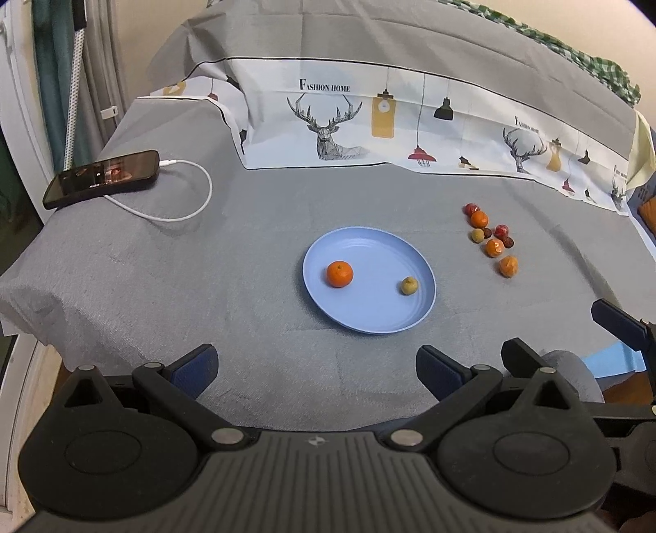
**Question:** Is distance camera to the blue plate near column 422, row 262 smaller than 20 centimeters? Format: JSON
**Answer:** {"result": false}

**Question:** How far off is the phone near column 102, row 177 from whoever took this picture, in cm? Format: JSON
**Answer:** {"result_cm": 29}

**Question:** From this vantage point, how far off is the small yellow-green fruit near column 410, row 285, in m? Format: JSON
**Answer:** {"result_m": 0.43}

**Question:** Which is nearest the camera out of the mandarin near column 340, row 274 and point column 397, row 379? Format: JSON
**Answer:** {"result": "point column 397, row 379"}

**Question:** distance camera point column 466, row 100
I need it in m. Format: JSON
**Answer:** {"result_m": 0.65}

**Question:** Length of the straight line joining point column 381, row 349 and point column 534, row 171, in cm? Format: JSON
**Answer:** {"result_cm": 83}

